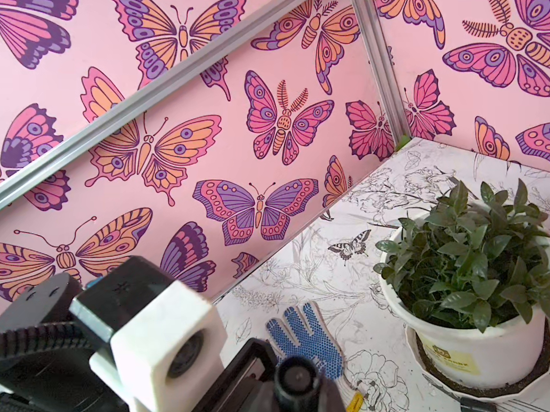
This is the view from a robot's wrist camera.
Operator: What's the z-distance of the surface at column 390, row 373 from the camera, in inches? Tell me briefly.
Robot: Roughly 16.3 inches from the viewpoint.
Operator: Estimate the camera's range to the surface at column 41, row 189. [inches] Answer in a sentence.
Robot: That's 23.8 inches.
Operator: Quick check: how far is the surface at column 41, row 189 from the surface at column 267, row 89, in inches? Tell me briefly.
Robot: Best guess: 17.9 inches.
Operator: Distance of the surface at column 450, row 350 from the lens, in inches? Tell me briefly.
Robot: Roughly 12.3 inches from the viewpoint.
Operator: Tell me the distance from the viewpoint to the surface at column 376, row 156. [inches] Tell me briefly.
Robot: 33.0 inches or so.
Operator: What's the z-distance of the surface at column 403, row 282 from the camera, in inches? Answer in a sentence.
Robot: I'd say 12.8 inches.
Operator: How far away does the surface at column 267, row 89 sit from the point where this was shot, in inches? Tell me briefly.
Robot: Somewhere near 26.9 inches.
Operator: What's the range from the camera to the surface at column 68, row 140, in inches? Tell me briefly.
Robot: 22.6 inches, roughly.
